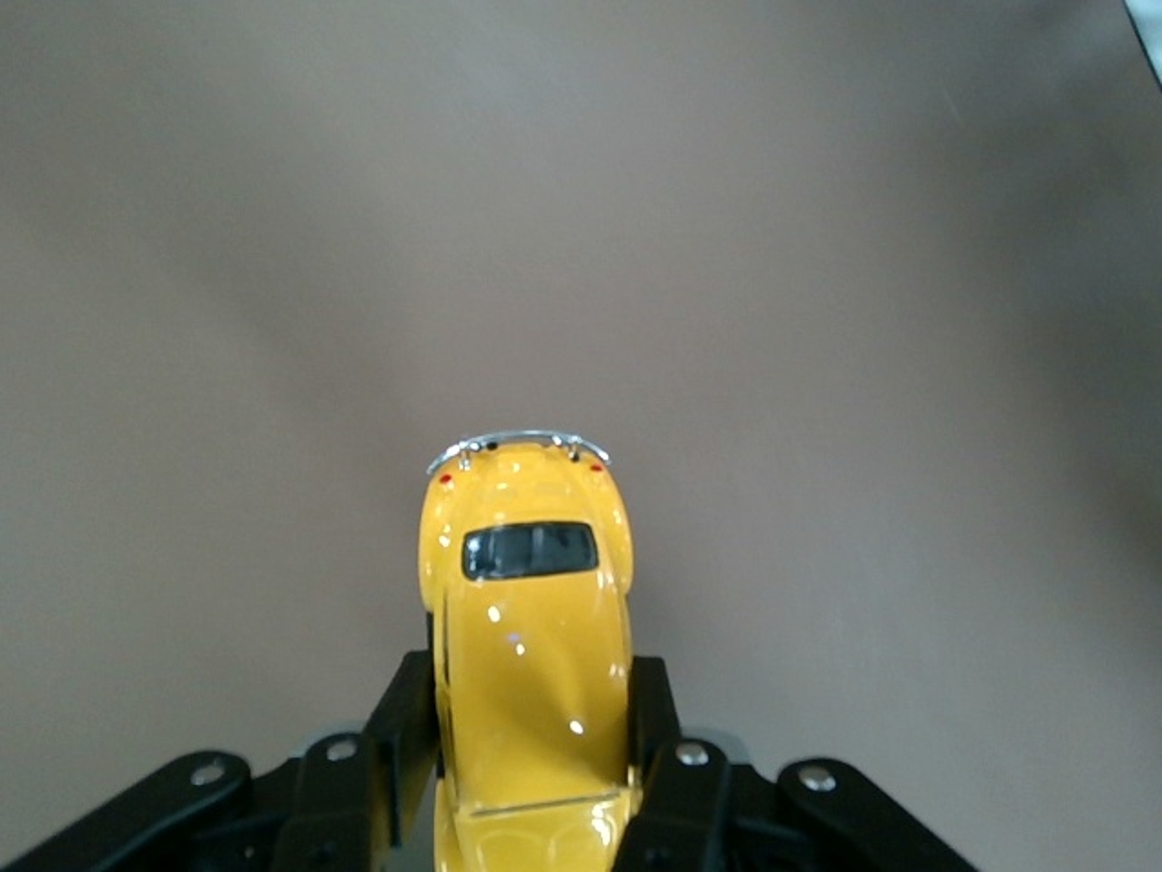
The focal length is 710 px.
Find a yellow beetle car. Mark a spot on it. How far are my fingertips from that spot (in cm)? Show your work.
Where the fingertips would meet: pixel (539, 694), depth ~ 16.4 cm
Yellow beetle car: pixel (527, 545), depth ~ 14.4 cm
Forward = object depth - fingertip depth = 14.4 - 16.4 = -2.0 cm
Right of the fingertips ~ -0.1 cm
Down from the fingertips ~ -3.8 cm
Distance = sqrt(forward**2 + right**2 + down**2) = sqrt((-2.0)**2 + (-0.1)**2 + (-3.8)**2) = 4.3 cm
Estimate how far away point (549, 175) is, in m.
0.311
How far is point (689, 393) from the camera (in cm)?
33.5
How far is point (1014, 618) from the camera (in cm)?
36.9
